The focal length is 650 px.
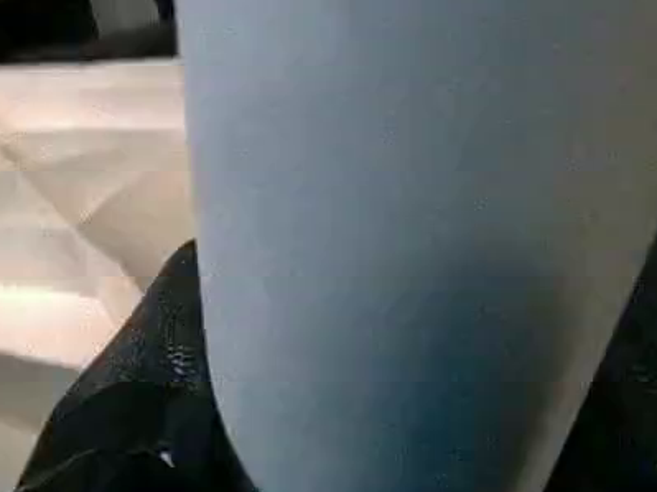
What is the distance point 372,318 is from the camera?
0.182 ft

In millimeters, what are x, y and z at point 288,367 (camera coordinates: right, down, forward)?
(-4, 11, 61)

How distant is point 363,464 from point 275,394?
1.1 centimetres

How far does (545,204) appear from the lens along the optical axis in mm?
50

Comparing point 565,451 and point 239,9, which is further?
point 565,451

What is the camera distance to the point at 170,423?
0.07 m

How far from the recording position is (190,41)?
5.3cm

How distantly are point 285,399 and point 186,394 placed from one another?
0.045ft

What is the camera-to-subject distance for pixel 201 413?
7.0 cm

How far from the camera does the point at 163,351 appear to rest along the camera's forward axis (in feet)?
0.24

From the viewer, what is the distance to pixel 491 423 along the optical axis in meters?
0.06

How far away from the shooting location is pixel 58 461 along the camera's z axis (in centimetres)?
6.2

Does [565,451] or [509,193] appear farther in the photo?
[565,451]

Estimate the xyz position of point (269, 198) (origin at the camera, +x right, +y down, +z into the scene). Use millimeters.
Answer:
(-5, -4, 54)

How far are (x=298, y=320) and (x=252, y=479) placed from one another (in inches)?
0.90

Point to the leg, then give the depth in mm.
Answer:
(448, 158), 48 mm
